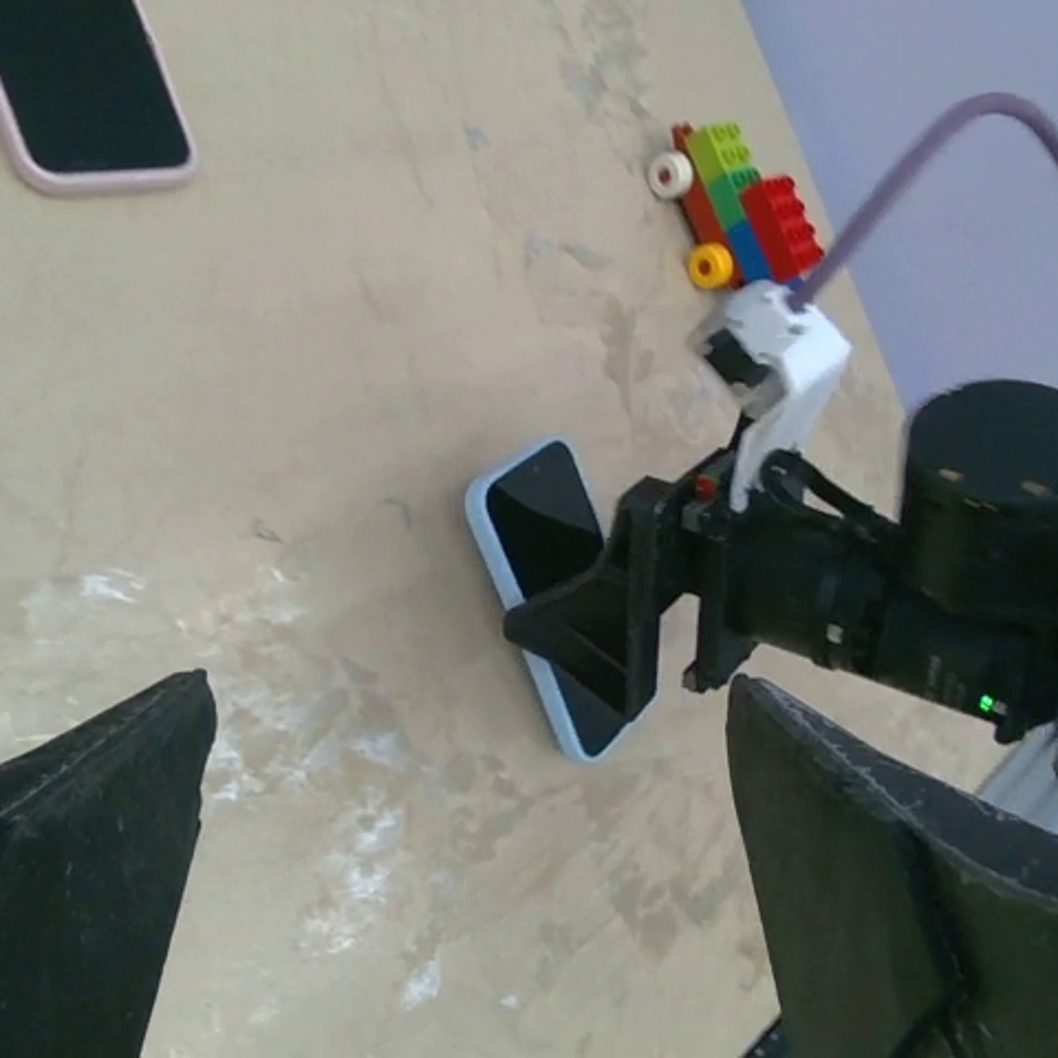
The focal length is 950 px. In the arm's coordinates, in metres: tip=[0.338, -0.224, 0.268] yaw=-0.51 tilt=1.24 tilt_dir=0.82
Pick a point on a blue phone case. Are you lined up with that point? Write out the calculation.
Blue phone case: at (474, 494)
Going straight down, the gripper lands at: (88, 783)
Offset right in the picture ≈ 0.143 m
Offset up in the picture ≈ 0.135 m
Picture right, in the arm's axes = (cos(yaw), sin(yaw)) = (cos(-0.51), sin(-0.51)) = (0.873, -0.488)
Picture up, in the arm's axes = (-sin(yaw), cos(yaw)) = (0.488, 0.873)
Move = offset right * picture right + offset up * picture up = 0.143 * (0.873, -0.488) + 0.135 * (0.488, 0.873) = (0.191, 0.048) m
Goal = tip + move = (0.338, -0.224) + (0.191, 0.048) = (0.529, -0.176) m
Length of the move = sqrt(0.191^2 + 0.048^2) = 0.197 m
Lined up (within 0.02 m)? 0.197 >= 0.02, so no
